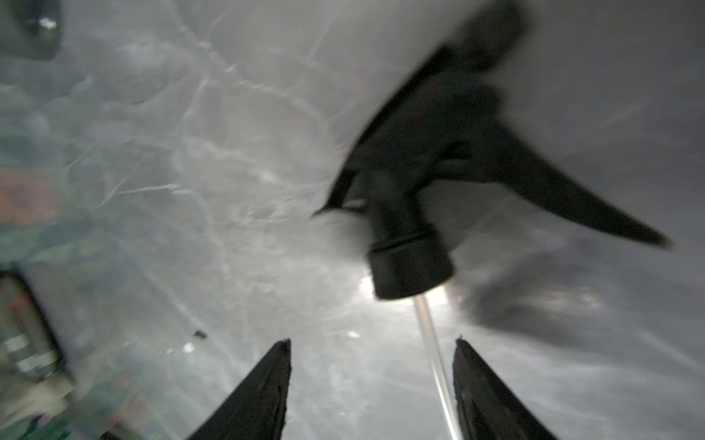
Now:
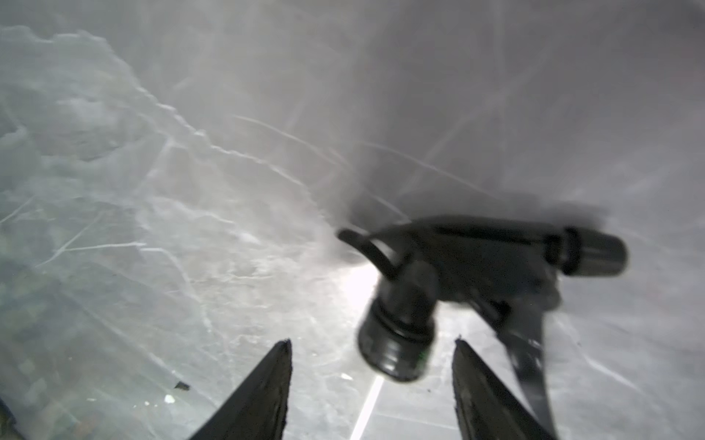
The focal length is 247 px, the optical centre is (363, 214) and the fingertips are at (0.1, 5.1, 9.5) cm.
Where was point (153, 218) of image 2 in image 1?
[186, 160]
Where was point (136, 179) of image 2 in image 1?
[174, 120]
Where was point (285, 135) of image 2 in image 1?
[307, 65]
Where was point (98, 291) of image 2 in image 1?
[137, 234]
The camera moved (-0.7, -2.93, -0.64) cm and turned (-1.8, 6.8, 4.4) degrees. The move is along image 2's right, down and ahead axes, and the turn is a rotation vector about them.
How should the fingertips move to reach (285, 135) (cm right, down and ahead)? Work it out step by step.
Match in image 1: (307, 65)
Lens distortion: small
Without the rotation = (307, 65) rotated by (1.8, -6.8, -4.4) degrees = (261, 54)
Disparity in y = 54 - 135 = -81 px
Pixels from centre = 54 - 214 = -160 px
Depth = (focal length · move down - pixels from centre · move ahead) / disparity = (247 · (-2.93) - (-160) · (-0.64)) / (-81) = (-723.71 - 102.4) / (-81) = -826.11 / (-81) = 10.2 cm
Right of the camera ≈ -3.3 cm
Down from the camera ≈ -3.1 cm
From the fingertips = (right, down, depth) - fingertips = (-3.3, -3.1, 10.2) - (0.1, 5.1, 9.5) = (-3.4, -8.2, 0.7) cm
Would closing now pinch that exact spot? no
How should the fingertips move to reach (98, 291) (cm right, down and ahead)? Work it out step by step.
Match in image 1: (137, 234)
Lens distortion: small, but non-square pixels can throw off triangulation
Estimated depth ≈ 18.6 cm
Right of the camera ≈ -20.1 cm
Down from the camera ≈ 5.4 cm
From the fingertips = (right, down, depth) - fingertips = (-20.1, 5.4, 18.6) - (0.1, 5.1, 9.5) = (-20.2, 0.3, 9.1) cm
Would closing now pinch that exact spot? no
